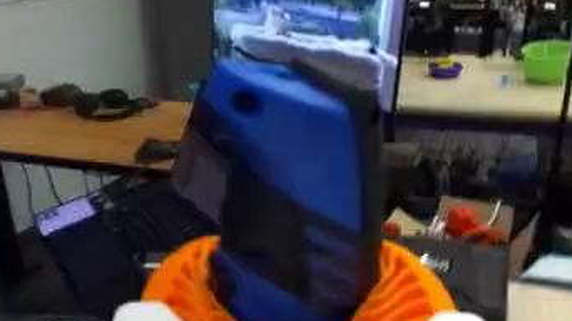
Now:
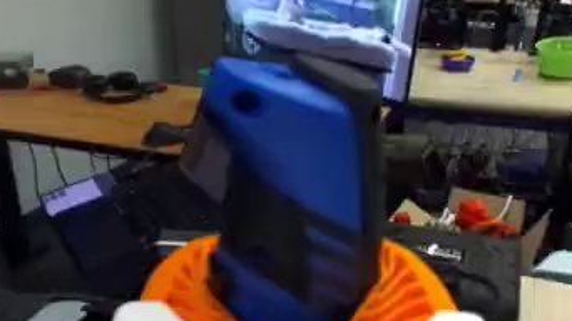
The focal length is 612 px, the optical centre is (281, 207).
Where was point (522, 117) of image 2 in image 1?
[510, 123]
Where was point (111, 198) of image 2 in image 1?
[104, 216]
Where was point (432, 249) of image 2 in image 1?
[423, 257]
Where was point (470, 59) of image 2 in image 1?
[458, 66]
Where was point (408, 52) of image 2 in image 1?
[394, 62]
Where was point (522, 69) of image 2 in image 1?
[508, 75]
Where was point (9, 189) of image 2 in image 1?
[2, 210]
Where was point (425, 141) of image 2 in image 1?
[416, 148]
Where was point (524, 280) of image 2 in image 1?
[511, 286]
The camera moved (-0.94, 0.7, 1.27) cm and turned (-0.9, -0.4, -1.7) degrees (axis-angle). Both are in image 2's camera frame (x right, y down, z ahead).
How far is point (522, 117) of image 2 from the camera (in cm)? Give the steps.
Match in image 1: (510, 123)
Lens distortion: small
Without the rotation = (510, 123) rotated by (0.9, 0.4, 1.7) degrees = (518, 120)
Parallax in x = 518 − 522 = -4 px, too small to triangulate
Estimated depth ≈ 198.6 cm
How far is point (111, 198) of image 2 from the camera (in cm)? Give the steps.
Match in image 1: (104, 216)
Lens distortion: small
Without the rotation = (104, 216) rotated by (0.9, 0.4, 1.7) degrees = (109, 201)
Parallax in y = 201 − 198 = 3 px, too small to triangulate
Estimated depth ≈ 110.7 cm
